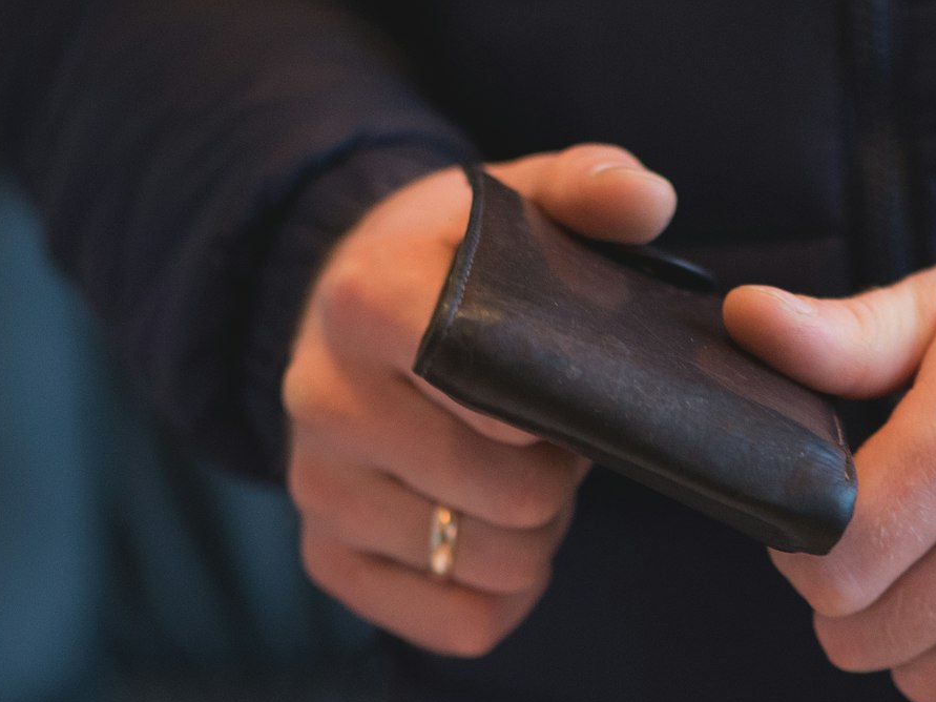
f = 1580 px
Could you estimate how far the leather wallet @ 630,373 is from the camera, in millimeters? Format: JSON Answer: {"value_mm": 341}
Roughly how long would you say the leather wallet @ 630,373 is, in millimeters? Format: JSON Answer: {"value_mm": 102}
